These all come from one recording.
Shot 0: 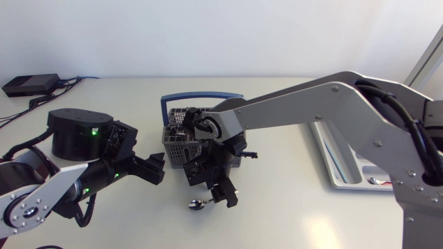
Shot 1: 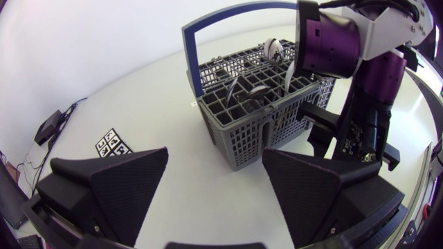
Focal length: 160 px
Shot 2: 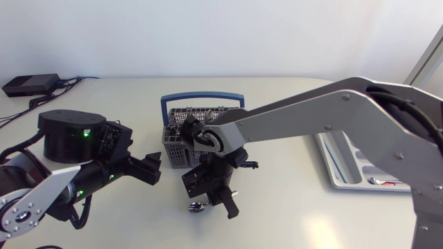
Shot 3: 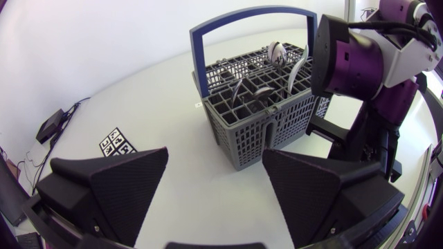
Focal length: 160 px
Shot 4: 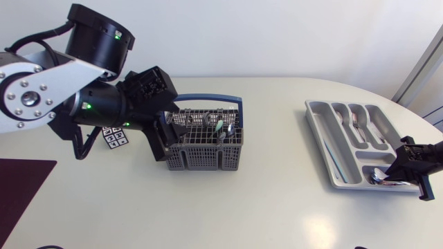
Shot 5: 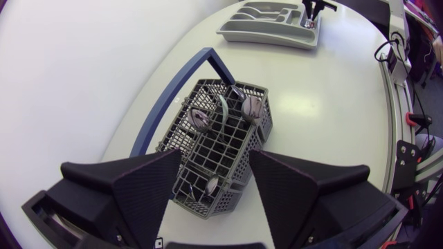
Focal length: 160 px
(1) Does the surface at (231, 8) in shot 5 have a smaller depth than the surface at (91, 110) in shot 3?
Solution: No.
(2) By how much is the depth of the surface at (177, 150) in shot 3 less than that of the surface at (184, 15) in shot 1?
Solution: 10.2 in.
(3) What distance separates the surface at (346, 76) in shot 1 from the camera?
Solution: 3.7 in.
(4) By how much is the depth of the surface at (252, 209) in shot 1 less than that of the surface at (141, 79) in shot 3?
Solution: 14.7 in.
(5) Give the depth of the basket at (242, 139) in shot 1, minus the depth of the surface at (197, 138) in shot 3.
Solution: -5.1 in.
